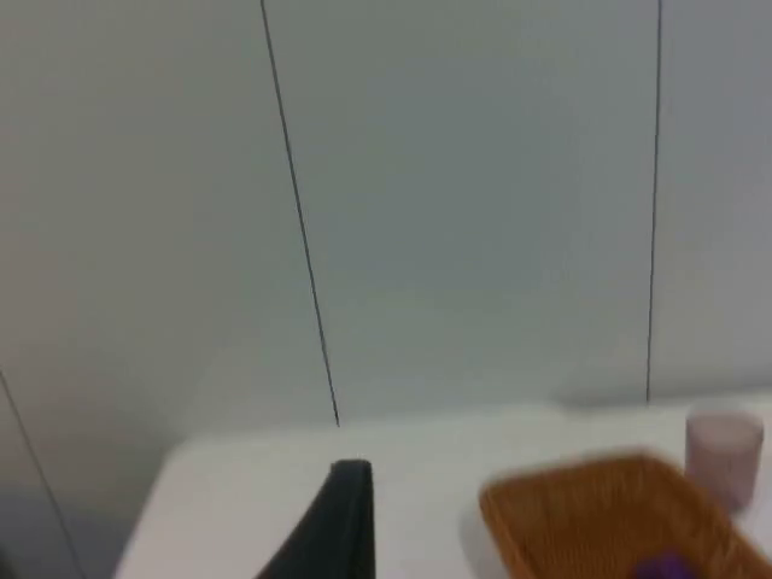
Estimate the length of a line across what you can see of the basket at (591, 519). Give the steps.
Physical size ≈ 21.6 cm
Opposite edges: (484, 516), (726, 516)
Size in pixels = 726 − 484 = 242 px
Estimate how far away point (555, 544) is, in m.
0.724
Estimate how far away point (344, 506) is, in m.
0.128
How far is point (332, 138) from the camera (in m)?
0.804
